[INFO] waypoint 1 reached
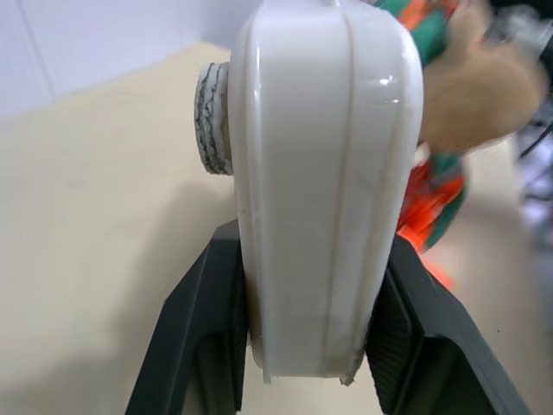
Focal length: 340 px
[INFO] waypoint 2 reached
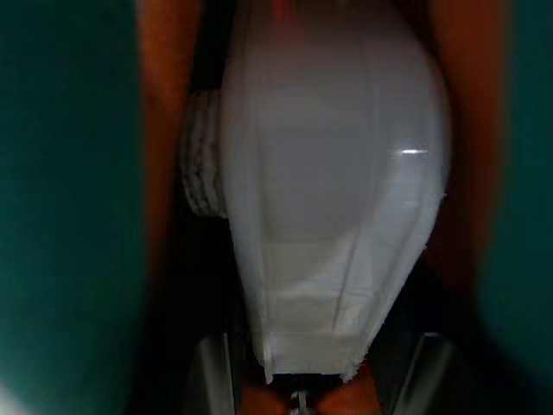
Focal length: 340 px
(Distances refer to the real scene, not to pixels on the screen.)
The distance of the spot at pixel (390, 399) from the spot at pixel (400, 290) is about 2.2 centimeters.
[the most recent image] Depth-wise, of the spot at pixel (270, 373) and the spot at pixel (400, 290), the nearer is the spot at pixel (400, 290).
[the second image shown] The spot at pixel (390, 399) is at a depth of 6.4 centimeters.
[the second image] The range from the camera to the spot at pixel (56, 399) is 6.0 centimeters.
